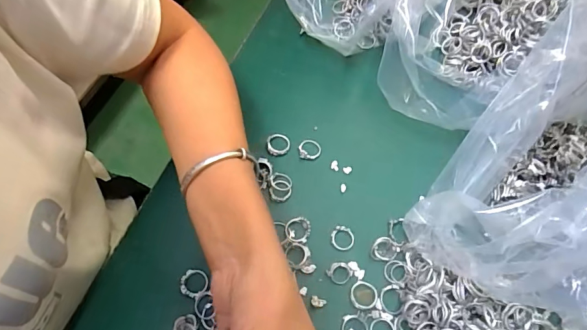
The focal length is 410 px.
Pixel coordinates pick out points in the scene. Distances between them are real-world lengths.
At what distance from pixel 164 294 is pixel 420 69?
12.60 inches

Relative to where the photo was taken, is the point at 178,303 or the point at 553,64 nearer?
the point at 553,64

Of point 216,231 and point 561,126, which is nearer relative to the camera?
point 216,231

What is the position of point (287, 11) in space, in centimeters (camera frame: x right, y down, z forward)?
(-0.6, -17.2, 45.2)

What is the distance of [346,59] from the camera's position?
444 mm

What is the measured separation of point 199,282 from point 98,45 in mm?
200

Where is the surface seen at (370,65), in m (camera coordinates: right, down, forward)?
(0.084, -0.109, 0.446)

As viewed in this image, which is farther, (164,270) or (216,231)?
(164,270)

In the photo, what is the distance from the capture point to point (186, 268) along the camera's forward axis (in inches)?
13.58

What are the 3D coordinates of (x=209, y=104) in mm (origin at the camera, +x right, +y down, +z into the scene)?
(-62, -45, 297)

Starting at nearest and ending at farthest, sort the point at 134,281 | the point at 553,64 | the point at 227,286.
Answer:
the point at 227,286 → the point at 553,64 → the point at 134,281

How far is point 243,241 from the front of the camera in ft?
0.823

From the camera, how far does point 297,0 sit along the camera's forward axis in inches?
16.71

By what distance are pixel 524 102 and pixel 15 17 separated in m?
0.345

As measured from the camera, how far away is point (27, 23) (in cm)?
21.3

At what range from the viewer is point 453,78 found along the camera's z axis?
42.9 cm

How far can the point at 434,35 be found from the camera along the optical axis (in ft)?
1.462

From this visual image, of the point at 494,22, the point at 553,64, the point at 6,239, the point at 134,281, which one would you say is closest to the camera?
the point at 6,239

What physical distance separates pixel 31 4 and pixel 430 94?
345 mm

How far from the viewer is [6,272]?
0.658 feet

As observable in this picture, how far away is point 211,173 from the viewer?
27.7 centimetres

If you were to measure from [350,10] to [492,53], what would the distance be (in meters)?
0.156

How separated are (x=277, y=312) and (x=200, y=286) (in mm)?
136
